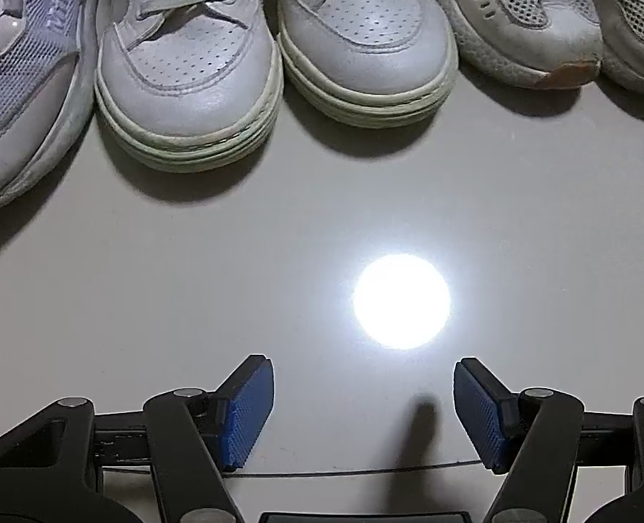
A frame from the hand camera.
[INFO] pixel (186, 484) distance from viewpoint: 7.2cm
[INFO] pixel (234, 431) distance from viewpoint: 10.9cm
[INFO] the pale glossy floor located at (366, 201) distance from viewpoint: 21.0cm
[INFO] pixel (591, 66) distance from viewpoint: 20.7cm
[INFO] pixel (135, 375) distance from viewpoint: 18.3cm
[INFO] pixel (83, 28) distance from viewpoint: 20.8cm
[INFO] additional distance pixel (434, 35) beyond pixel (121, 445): 10.7cm
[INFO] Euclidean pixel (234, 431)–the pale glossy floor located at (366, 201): 12.3cm
